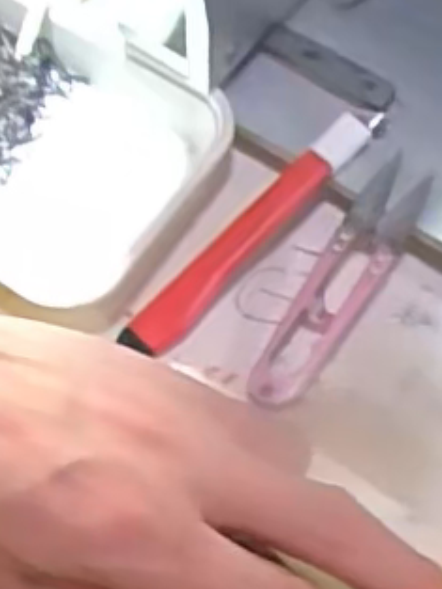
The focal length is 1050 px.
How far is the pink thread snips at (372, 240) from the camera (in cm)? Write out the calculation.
Edge pixels: (400, 158), (249, 397)
True size ≈ 10.2 cm
Size in the image = √((400 - 249)² + (397 - 158)²) = 283 px
Depth = focal length · true size / size in the image = 1050 · 10.2 / 283 = 37.8 cm
